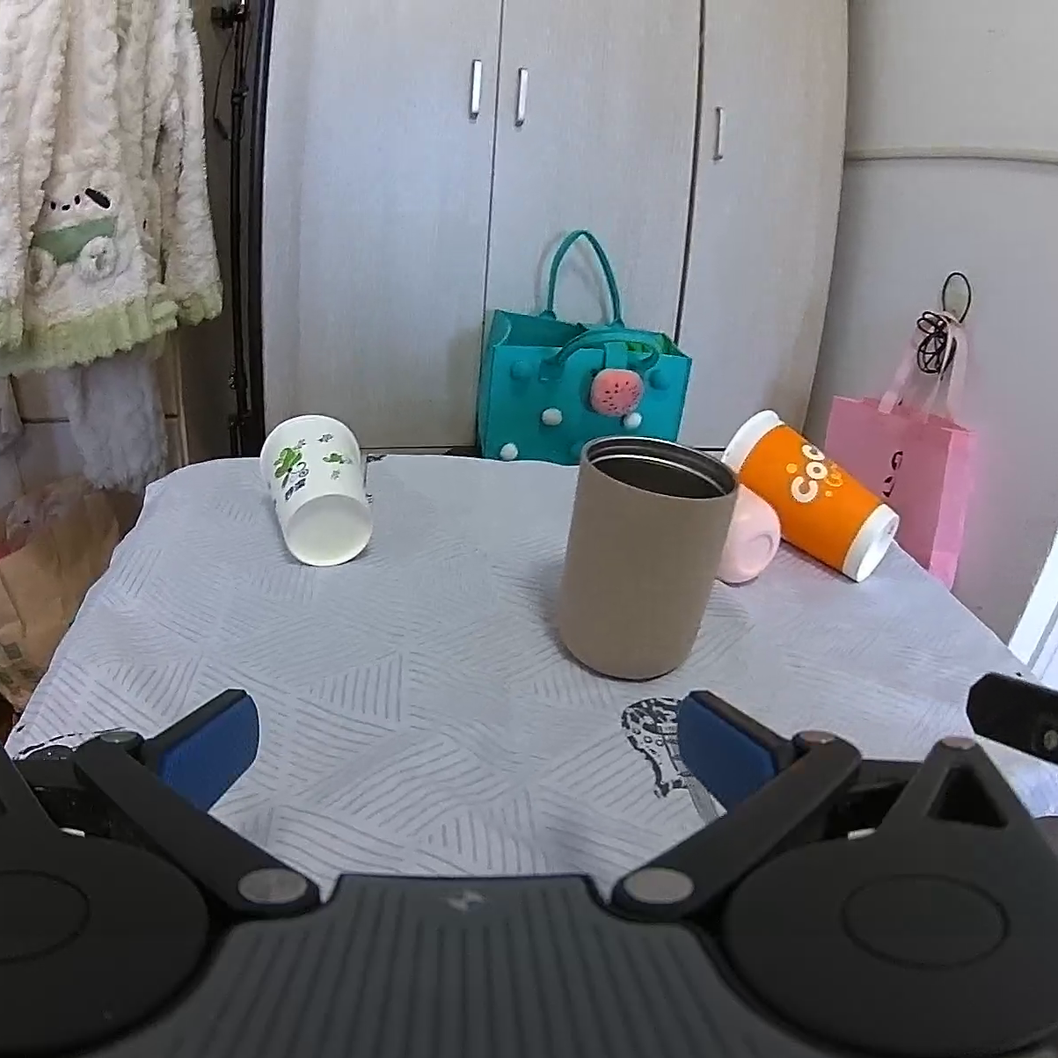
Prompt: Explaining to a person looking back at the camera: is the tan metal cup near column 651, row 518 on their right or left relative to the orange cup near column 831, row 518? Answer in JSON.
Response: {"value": "right"}

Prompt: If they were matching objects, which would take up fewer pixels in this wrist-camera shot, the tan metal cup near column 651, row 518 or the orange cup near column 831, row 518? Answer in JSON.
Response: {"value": "the orange cup"}

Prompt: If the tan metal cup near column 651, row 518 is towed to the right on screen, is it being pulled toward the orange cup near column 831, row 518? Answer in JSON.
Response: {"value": "yes"}

